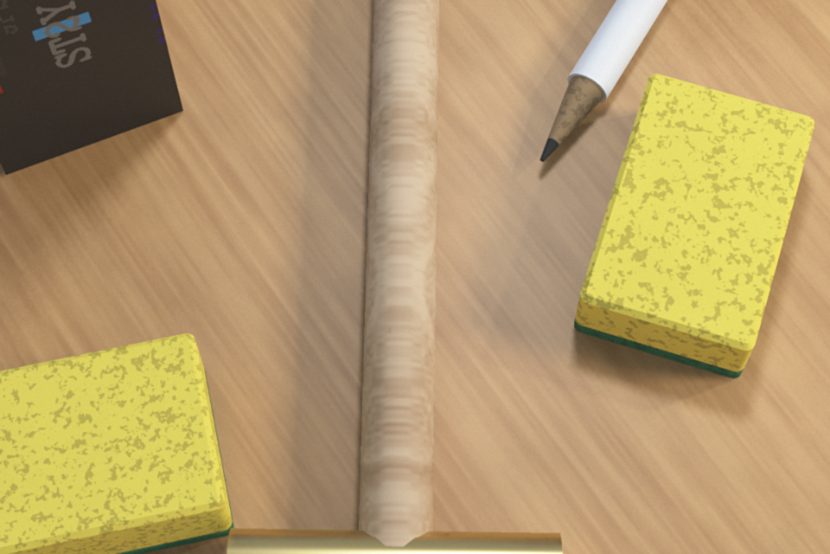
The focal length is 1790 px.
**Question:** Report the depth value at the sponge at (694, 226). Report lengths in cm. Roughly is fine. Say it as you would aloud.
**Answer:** sixty-three centimetres

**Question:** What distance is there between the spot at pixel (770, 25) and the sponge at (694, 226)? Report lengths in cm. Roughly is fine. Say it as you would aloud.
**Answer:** eleven centimetres

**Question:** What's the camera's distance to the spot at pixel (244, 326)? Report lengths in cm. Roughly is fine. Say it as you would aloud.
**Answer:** sixty-five centimetres

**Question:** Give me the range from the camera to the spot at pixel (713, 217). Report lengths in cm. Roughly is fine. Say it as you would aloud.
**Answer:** sixty-three centimetres

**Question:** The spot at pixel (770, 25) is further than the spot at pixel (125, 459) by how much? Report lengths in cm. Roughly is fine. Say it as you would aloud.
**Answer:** eleven centimetres

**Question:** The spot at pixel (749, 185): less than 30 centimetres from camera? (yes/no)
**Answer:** no

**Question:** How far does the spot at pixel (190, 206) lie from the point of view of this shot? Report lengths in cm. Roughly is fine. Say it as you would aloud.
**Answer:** sixty-seven centimetres

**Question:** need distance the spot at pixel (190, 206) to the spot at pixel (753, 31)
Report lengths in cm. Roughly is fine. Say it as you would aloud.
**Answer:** twenty-three centimetres

